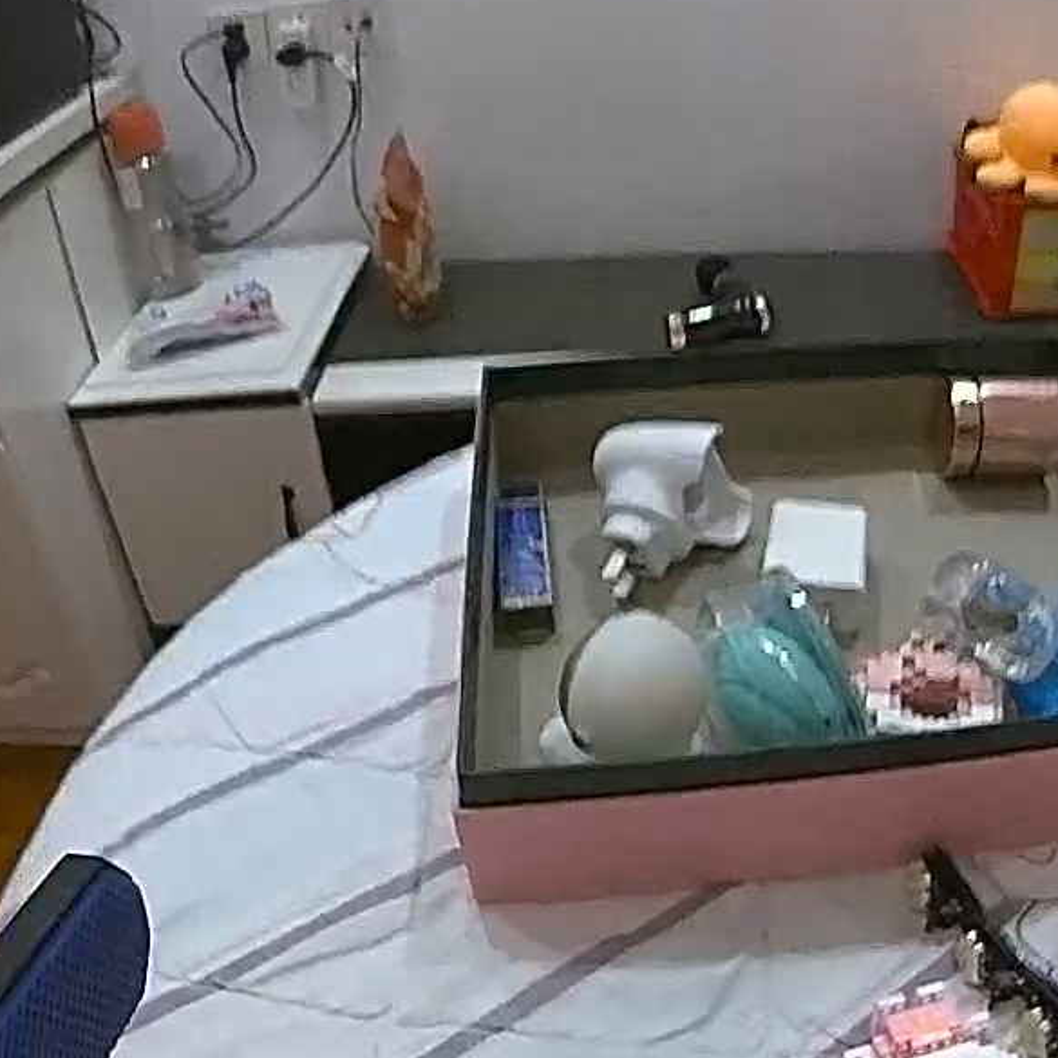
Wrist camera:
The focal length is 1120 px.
If a gripper is opened to exactly fit the toy and then used on the white ball, would the opening be too narrow or too wide?
a) too wide b) too narrow
a)
Scanning sideways across the image, starting from which edge, right or left, would the toy turn up later?
a) left b) right
a)
Switching sharp focus from the white ball to the toy, should the focus distance move nearer or farther?
a) farther b) nearer
a)
Sweeping your eyes left to right across the picture, which one do you see second, the toy or the white ball?
a) the toy b) the white ball
a)
A case fits the white ball snugly. Would there be room to spare if the toy were put in it instead?
a) no b) yes
a)
Using top-left origin pixel coordinates, which of the toy or the white ball has the minimum vertical coordinate?
a) the toy b) the white ball
a)
